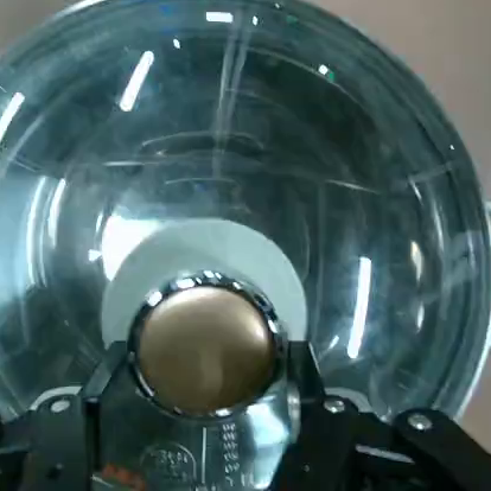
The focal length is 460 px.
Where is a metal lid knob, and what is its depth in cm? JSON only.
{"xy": [204, 342], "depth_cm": 13.7}
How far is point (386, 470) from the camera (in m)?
0.095
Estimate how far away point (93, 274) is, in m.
0.252
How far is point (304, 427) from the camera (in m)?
0.100
